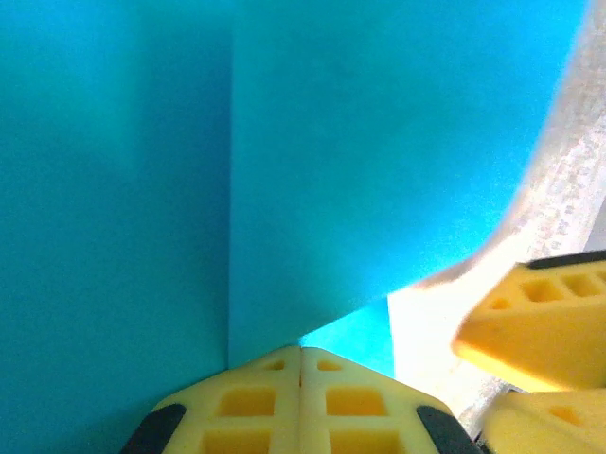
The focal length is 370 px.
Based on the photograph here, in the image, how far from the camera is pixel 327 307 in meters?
0.091

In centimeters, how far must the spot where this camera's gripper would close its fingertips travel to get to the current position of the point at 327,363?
1.4

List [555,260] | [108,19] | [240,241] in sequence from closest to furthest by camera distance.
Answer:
[108,19], [240,241], [555,260]

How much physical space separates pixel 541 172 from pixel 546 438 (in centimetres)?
16.5

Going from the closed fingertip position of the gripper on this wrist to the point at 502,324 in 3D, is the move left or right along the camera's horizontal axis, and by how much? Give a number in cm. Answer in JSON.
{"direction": "right", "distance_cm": 6.2}

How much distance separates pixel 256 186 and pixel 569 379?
125mm

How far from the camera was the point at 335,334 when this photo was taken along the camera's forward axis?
9.8 cm

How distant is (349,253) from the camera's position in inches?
3.58

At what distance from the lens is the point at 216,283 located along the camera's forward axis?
2.68 inches

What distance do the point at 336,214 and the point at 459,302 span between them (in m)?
0.122

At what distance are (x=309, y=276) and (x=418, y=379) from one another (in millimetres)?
122

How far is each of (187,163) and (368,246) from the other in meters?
0.053

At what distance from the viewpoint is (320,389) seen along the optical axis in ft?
0.231

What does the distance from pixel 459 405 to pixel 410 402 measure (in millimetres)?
239

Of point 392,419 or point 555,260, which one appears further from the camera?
point 555,260

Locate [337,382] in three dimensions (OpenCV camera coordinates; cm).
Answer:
(0.8, 3.0, 7.3)

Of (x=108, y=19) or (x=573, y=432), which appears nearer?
(x=108, y=19)

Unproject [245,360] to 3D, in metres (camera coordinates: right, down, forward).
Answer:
(-0.011, 0.028, 0.080)

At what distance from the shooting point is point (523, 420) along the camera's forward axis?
85mm

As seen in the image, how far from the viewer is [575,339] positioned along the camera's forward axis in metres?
0.113

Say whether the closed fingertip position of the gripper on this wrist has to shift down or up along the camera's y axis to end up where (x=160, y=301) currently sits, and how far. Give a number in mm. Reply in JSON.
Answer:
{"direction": "up", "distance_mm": 22}

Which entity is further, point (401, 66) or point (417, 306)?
point (417, 306)

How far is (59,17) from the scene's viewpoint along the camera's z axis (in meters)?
0.044

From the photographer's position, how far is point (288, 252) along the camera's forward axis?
0.255 ft

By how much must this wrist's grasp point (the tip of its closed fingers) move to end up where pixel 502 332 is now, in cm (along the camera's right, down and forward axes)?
(6.3, -0.2, 2.1)

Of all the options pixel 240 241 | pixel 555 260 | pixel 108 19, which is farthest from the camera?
pixel 555 260

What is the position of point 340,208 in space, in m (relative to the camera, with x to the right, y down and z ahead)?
(0.010, -0.005, 0.084)
